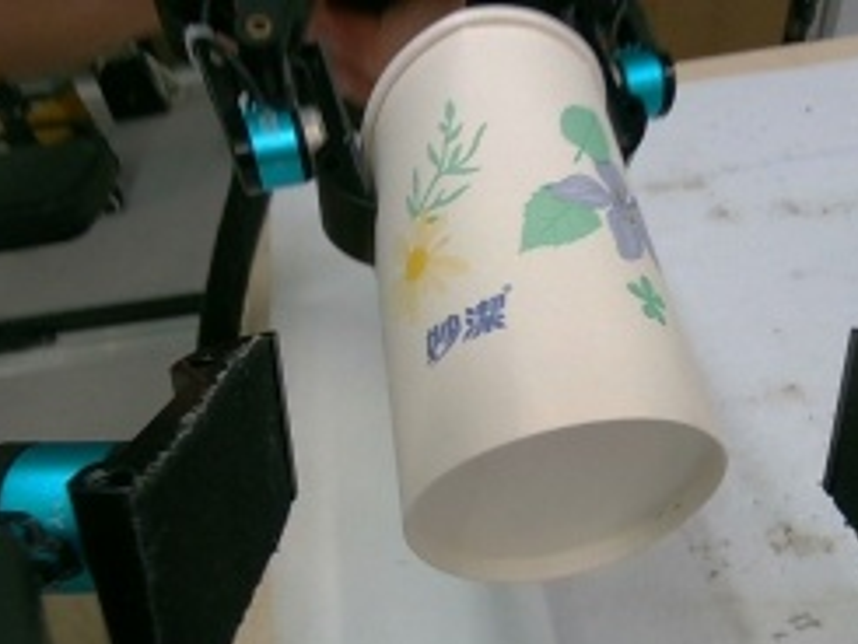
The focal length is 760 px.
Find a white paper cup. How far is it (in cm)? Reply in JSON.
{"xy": [555, 428], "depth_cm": 10.4}
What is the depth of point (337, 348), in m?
0.349
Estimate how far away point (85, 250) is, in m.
1.663
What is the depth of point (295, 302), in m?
0.378
